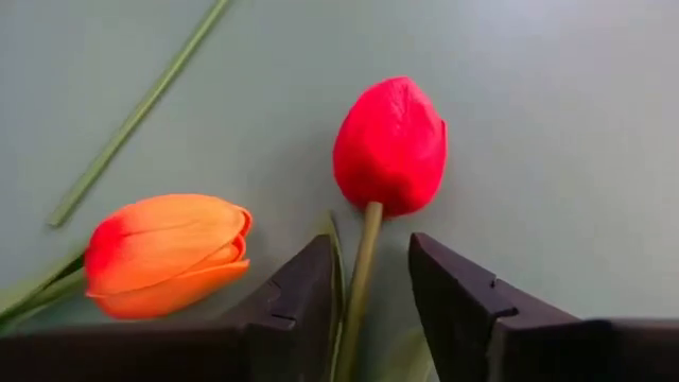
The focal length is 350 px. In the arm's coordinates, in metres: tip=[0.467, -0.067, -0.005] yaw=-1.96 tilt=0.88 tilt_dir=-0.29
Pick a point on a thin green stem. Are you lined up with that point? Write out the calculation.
Thin green stem: at (366, 253)
Going straight down, the gripper lands at: (379, 249)
Offset right in the picture ~ -0.004 m
Offset up in the picture ~ -0.006 m
Picture right, in the arm's axes = (cos(yaw), sin(yaw)) = (cos(-1.96), sin(-1.96)) = (-0.379, -0.925)
Picture up, in the arm's axes = (-sin(yaw), cos(yaw)) = (0.925, -0.379)
Move = offset right * picture right + offset up * picture up = -0.004 * (-0.379, -0.925) + (-0.006) * (0.925, -0.379) = (-0.004, 0.006) m
Target = tip + move = (0.467, -0.067) + (-0.004, 0.006) = (0.463, -0.061) m
Length of the move = sqrt((-0.004)**2 + 0.006**2) = 0.007 m
Lined up (within 0.02 m)? 0.007 < 0.02, so yes
